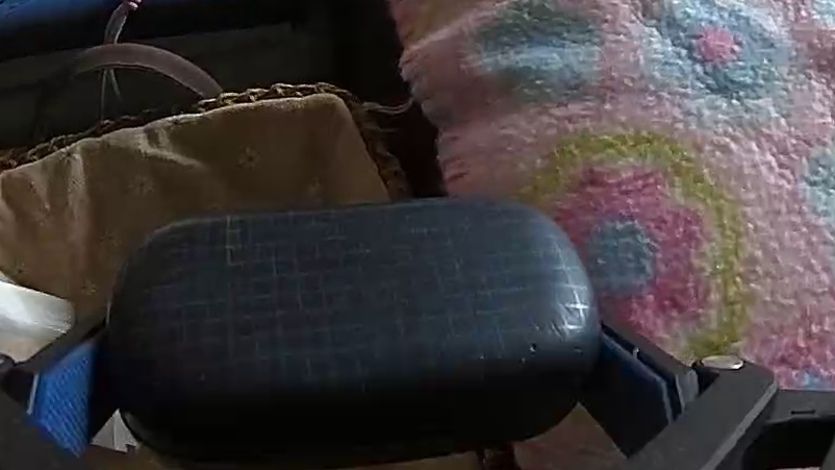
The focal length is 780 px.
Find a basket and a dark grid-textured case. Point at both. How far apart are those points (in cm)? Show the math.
Basket: pixel (172, 141), depth ≈ 29.8 cm
Dark grid-textured case: pixel (354, 328), depth ≈ 10.7 cm
Gap in the image plane ≈ 7.6 cm
Depth gap = 29.8 − 10.7 = 19.1 cm
Total distance = √(gap in the image plane² + depth gap²) = √(7.6² + 19.1²) = 20.6 cm
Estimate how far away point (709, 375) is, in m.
0.091
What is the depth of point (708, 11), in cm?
22.7
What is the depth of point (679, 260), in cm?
18.3
